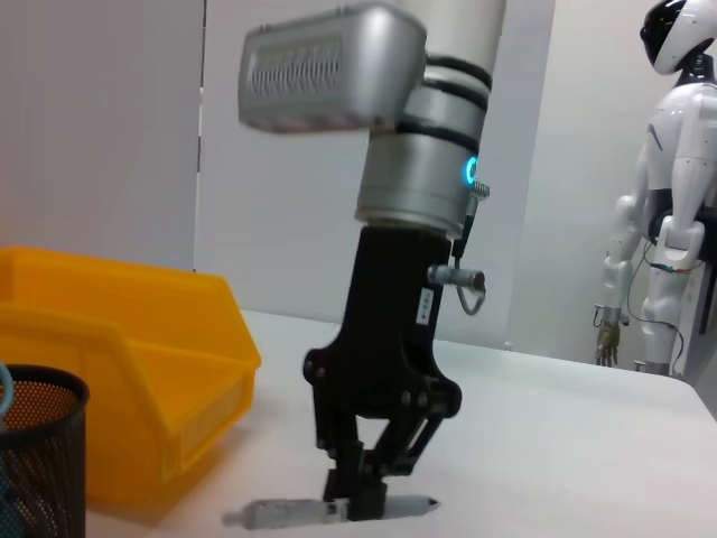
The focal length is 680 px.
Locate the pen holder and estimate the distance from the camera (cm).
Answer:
[39,448], 29.5 cm

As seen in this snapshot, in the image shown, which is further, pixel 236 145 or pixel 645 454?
pixel 236 145

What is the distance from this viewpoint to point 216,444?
51.3cm

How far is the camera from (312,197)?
2.715ft

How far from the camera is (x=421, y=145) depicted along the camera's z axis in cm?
34.1

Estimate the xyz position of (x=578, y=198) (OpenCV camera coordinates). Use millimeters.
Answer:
(818, -261, 2460)

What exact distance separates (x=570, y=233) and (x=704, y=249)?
72.2 centimetres

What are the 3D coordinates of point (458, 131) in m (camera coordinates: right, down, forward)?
(0.054, -0.070, 0.343)

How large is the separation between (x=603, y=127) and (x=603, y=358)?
31.72 inches

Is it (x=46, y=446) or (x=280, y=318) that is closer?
(x=46, y=446)

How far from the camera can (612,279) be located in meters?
2.301

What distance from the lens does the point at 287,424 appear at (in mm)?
557

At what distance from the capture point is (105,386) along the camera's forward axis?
1.292 ft

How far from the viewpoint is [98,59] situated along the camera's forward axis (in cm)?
80.6

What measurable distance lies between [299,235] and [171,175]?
16.9 centimetres

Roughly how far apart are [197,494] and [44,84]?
585mm

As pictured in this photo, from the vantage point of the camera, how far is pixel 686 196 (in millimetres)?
1722

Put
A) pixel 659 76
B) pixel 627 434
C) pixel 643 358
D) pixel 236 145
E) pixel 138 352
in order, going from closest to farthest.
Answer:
pixel 138 352
pixel 627 434
pixel 236 145
pixel 643 358
pixel 659 76
